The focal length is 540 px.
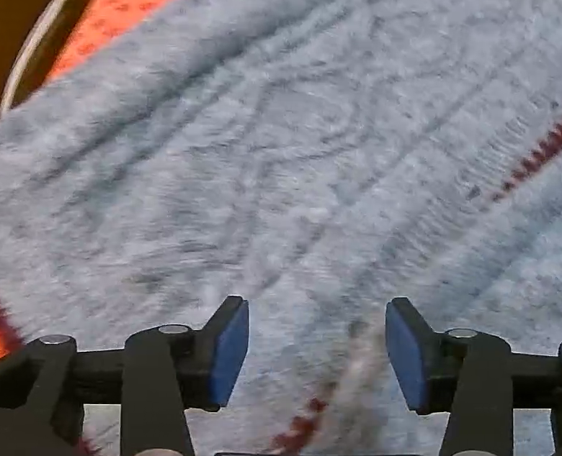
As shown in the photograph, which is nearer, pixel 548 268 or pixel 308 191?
pixel 548 268

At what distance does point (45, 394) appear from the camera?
7.6cm

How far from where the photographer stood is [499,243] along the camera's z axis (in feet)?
0.666

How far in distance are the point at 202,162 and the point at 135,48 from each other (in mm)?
101

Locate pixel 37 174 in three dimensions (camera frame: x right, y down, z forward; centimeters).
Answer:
(-11.7, -2.4, 24.0)

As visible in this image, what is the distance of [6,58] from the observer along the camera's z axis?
18.17 inches

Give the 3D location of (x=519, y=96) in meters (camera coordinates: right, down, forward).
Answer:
(0.132, -0.072, 0.272)

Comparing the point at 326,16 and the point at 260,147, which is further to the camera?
the point at 326,16

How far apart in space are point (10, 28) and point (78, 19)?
0.131 metres

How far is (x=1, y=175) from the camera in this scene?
23.8 cm

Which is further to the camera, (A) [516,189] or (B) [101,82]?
(B) [101,82]

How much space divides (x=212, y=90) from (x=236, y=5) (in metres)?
0.069

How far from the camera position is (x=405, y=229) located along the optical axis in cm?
22.4

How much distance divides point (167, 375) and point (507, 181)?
7.89 inches

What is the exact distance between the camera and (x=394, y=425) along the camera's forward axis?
0.590 feet

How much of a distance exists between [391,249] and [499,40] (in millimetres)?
177

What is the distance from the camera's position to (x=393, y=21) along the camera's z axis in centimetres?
31.8

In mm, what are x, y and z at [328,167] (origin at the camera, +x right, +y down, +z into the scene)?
(22, -28, 247)

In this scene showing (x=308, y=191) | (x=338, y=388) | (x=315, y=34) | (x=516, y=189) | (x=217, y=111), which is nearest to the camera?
(x=338, y=388)

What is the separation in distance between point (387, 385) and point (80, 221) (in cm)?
14.7

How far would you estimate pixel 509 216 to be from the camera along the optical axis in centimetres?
20.6

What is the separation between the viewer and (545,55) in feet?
0.960

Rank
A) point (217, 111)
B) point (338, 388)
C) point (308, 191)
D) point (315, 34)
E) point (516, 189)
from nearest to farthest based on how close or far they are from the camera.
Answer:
point (338, 388)
point (516, 189)
point (308, 191)
point (217, 111)
point (315, 34)
